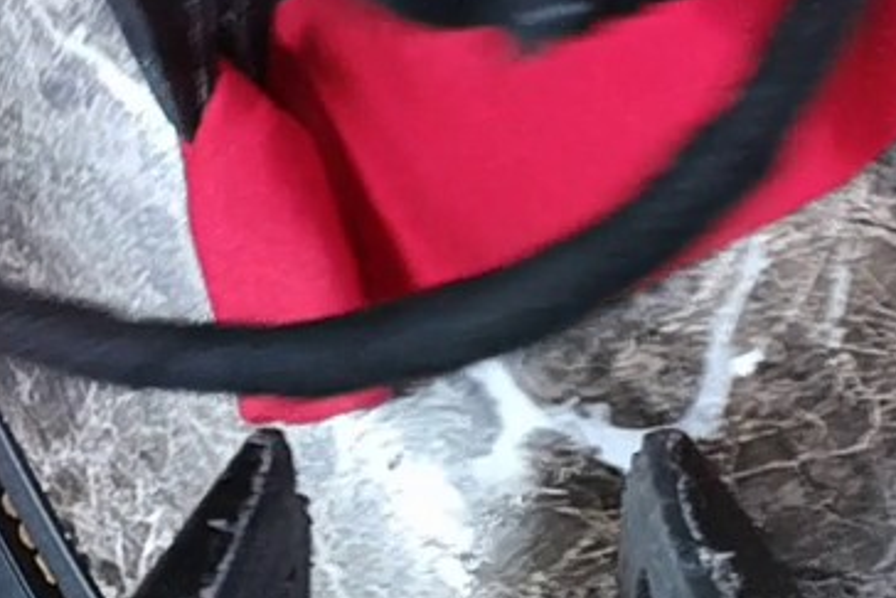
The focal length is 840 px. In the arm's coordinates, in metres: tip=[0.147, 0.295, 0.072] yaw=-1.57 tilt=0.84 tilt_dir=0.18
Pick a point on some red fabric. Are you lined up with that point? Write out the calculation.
Red fabric: at (409, 156)
Where the gripper would land, going straight down: (545, 430)
Gap right in the picture ≈ -0.023 m
Gap up in the picture ≈ 0.048 m
Picture right, in the arm's axes = (cos(yaw), sin(yaw)) = (cos(-1.57), sin(-1.57)) = (0.001, -1.000)
Picture up, in the arm's axes = (-sin(yaw), cos(yaw)) = (1.000, 0.001)
Move = gap right * picture right + gap up * picture up = -0.023 * (0.001, -1.000) + 0.048 * (1.000, 0.001) = (0.048, 0.023) m
New position = tip + move = (0.147, 0.295) + (0.048, 0.023) = (0.195, 0.318) m
Length of the move = sqrt(0.048^2 + 0.023^2) = 0.053 m
Lined up (within 0.02 m)? 0.053 >= 0.02, so no
